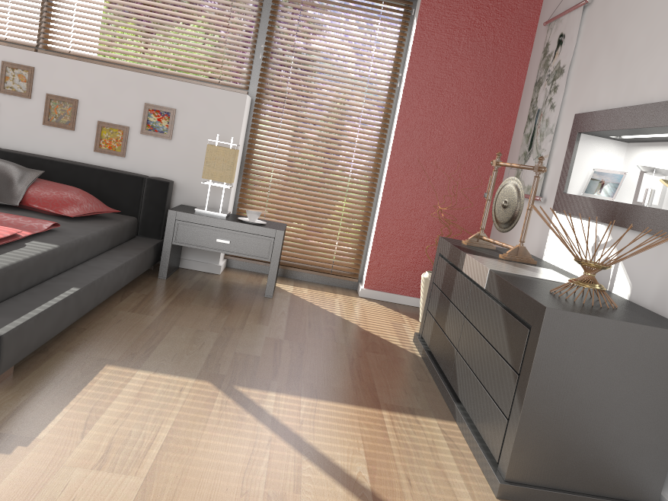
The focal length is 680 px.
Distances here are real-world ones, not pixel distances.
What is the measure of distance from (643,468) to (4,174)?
3.39 meters

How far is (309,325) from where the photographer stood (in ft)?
12.0

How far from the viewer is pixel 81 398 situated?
2204mm

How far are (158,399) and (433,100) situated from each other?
2.98 meters

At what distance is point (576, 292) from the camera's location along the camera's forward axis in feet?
7.96

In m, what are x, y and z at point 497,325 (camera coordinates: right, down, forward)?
(0.58, 0.27, 2.39)

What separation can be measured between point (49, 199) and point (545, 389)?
2.87 metres

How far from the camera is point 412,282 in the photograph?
4717mm

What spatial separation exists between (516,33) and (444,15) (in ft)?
1.65

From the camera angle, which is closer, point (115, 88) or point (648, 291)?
point (648, 291)

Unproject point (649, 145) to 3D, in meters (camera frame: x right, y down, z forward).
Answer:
(1.50, -0.50, 3.20)

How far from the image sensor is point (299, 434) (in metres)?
2.24

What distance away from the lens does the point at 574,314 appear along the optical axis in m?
1.98

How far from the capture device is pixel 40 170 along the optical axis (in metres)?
4.24

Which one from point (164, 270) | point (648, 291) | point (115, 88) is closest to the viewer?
point (648, 291)

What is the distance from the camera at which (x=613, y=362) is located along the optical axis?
2.01 m

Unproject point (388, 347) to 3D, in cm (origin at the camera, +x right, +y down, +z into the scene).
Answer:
(29, 51, 353)

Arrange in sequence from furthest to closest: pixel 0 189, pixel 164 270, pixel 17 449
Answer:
pixel 164 270 > pixel 0 189 > pixel 17 449

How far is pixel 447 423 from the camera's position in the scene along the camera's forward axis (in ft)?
8.49

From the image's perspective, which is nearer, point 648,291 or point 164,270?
point 648,291

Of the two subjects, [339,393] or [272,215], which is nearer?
[339,393]

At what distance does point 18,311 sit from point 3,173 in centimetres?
165

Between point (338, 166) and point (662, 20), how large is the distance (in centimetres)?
243
